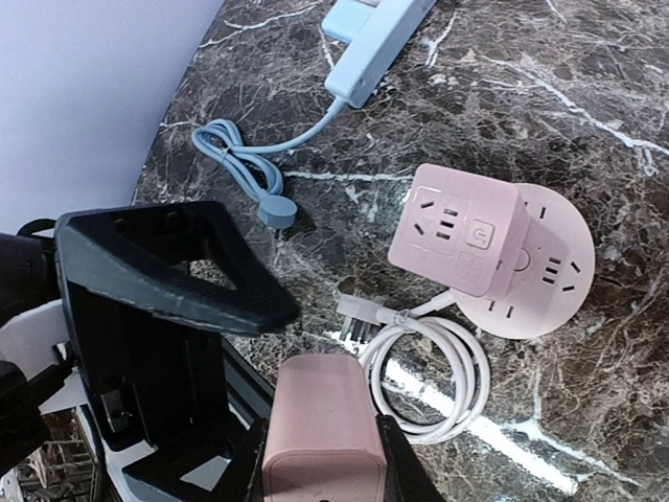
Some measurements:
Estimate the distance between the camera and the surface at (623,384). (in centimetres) 16.9 cm from the camera.
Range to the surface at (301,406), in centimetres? Somewhere near 8.0 cm.
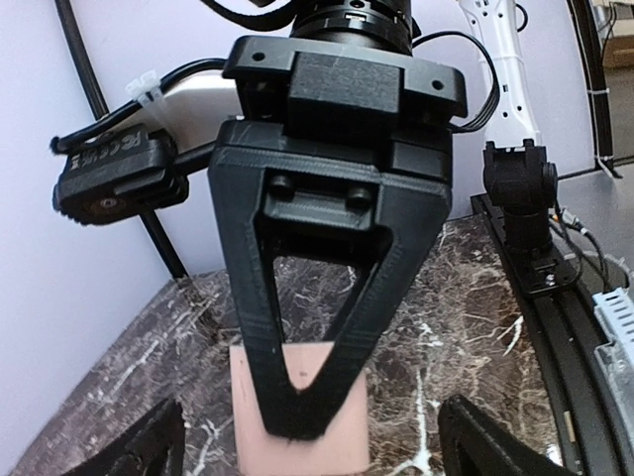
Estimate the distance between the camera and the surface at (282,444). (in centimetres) 8.6 cm from the camera.
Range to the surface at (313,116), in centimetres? Somewhere near 7.9 cm.
